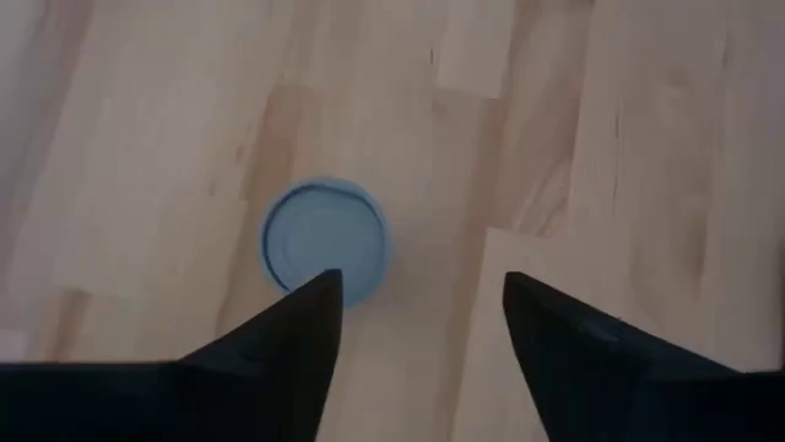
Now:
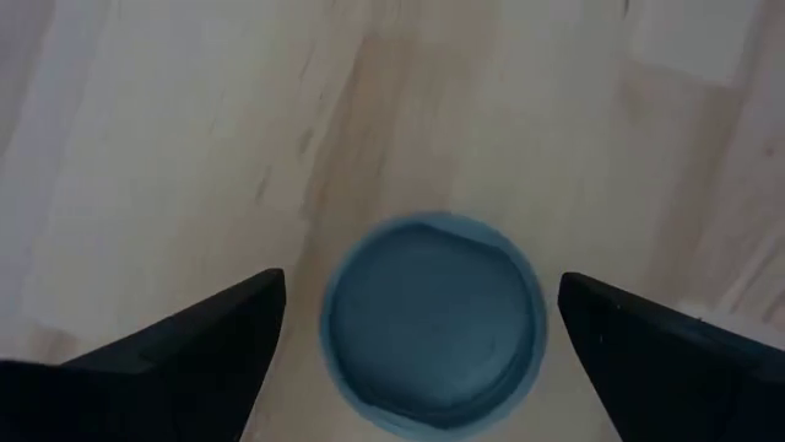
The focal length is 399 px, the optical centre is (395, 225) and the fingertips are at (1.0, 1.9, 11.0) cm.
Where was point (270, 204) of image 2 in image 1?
[219, 194]
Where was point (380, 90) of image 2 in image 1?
[286, 118]
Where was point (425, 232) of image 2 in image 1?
[318, 188]
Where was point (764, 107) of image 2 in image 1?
[519, 109]
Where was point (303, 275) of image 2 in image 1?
[245, 234]
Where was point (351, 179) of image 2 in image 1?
[271, 173]
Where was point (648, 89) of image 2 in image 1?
[449, 104]
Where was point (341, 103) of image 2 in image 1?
[261, 128]
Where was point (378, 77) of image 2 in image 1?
[284, 110]
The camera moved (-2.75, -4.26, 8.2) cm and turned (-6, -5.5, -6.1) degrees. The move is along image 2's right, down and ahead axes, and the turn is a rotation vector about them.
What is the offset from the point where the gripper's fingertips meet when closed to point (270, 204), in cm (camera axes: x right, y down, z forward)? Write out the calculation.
In image 1: (219, 194)
Lens distortion: small
With the camera's turn undone = (219, 194) rotated by (6, 5.5, 6.1) degrees = (267, 137)
Shift in y = 137 - 204 = -67 px
Pixels from centre = 137 - 225 = -88 px
Depth = (focal length × move down - pixels from centre × move ahead) / shift = (399 × (-4.26) - (-88) × 8.2) / (-67) = (-1699.74 - (-721.6)) / (-67) = -978.14 / (-67) = 14.6 cm
Right of the camera = (x - centre x) × depth / focal length = (270 - 395) × 14.6 / 399 = -4.6 cm
Down from the camera = (y - centre y) × depth / focal length = (204 - 225) × 14.6 / 399 = -0.8 cm
Offset = (right, down, depth) - fingertips = (-4.6, -0.8, 14.6) - (1.0, 1.9, 11.0) = (-5.6, -2.7, 3.6) cm
Would the fingertips close on that exact spot? no
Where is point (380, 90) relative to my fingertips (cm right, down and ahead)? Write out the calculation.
In image 1: (286, 118)
Lens distortion: small
With the camera's turn undone = (286, 118) rotated by (6, 5.5, 6.1) degrees = (337, 65)
Shift in x = 337 - 380 = -43 px
Pixels from centre = 337 - 395 = -58 px
Depth = (focal length × move right - pixels from centre × move ahead) / shift = (399 × (-2.75) - (-58) × 8.2) / (-43) = (-1097.25 - (-475.6)) / (-43) = -621.65 / (-43) = 14.5 cm
Right of the camera = (x - centre x) × depth / focal length = (380 - 395) × 14.5 / 399 = -0.5 cm
Down from the camera = (y - centre y) × depth / focal length = (90 - 225) × 14.5 / 399 = -4.9 cm
Offset = (right, down, depth) - fingertips = (-0.5, -4.9, 14.5) - (1.0, 1.9, 11.0) = (-1.5, -6.8, 3.5) cm
Would the fingertips close on that exact spot? no
